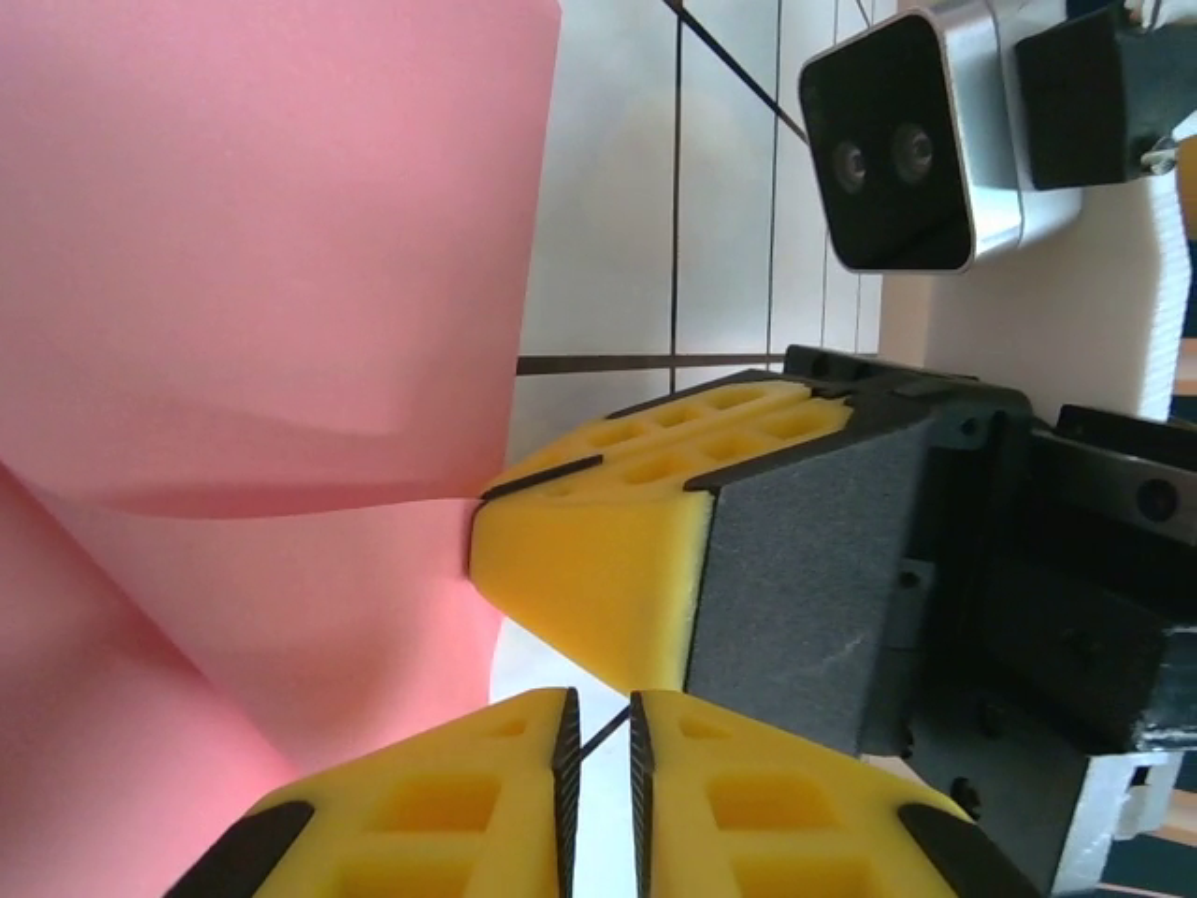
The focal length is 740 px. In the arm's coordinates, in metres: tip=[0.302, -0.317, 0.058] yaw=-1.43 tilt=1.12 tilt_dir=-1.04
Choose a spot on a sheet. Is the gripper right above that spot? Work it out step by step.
Sheet: pixel (264, 279)
Where the gripper would land: (335, 655)
Gap right in the picture: about -0.010 m
Gap up in the picture: about 0.057 m
Picture right, in the arm's axes = (cos(yaw), sin(yaw)) = (cos(-1.43), sin(-1.43)) = (0.140, -0.990)
Picture up, in the arm's axes = (-sin(yaw), cos(yaw)) = (0.990, 0.140)
Move = gap right * picture right + gap up * picture up = -0.010 * (0.140, -0.990) + 0.057 * (0.990, 0.140) = (0.055, 0.018) m
Target = tip + move = (0.302, -0.317) + (0.055, 0.018) = (0.357, -0.299) m
Distance to move = sqrt(0.055^2 + 0.018^2) = 0.058 m
Lined up (within 0.02 m)? 0.058 >= 0.02, so no
